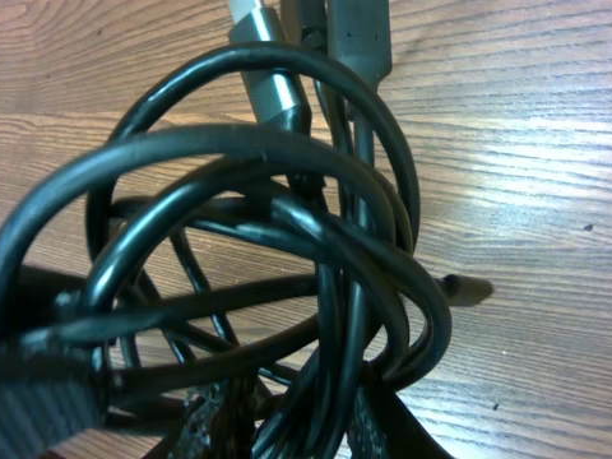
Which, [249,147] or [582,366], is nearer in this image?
[249,147]

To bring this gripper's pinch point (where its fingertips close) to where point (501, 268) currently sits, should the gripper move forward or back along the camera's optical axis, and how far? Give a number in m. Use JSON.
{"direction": "forward", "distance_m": 0.156}

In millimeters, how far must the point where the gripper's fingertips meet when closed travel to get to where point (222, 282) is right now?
252

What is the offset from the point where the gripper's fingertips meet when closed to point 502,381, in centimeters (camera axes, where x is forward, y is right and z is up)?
(15.5, 11.9, -5.8)

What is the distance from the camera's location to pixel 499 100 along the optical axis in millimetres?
253

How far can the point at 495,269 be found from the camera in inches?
9.95

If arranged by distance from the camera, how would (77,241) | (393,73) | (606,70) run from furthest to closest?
1. (77,241)
2. (393,73)
3. (606,70)

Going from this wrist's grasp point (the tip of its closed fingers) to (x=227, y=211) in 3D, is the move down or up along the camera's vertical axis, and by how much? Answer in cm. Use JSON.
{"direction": "up", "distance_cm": 3.8}

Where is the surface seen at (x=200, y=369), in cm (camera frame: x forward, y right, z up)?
(7.4, -1.9, -2.5)

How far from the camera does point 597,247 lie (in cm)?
23.1

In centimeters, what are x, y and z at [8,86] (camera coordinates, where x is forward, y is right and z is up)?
(46.9, -34.1, 16.4)

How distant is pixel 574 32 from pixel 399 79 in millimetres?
103

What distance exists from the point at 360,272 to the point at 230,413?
0.035 metres

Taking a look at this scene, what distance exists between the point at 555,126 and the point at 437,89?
0.241 ft

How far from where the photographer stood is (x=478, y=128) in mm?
258

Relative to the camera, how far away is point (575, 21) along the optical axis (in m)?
0.237

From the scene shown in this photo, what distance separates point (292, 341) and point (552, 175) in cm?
21.9

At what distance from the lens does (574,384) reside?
0.234 meters

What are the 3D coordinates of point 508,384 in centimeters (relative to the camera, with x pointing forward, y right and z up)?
(24.9, 12.2, -9.4)

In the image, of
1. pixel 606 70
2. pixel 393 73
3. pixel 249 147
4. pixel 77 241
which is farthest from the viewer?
pixel 77 241

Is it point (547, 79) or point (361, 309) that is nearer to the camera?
point (361, 309)

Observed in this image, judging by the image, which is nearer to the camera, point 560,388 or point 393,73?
point 560,388

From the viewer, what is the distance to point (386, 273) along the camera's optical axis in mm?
88

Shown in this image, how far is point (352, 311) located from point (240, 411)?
3.0 cm

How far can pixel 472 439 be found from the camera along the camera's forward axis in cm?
25.6

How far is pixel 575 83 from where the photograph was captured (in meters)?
0.236

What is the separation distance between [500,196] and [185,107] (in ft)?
0.857
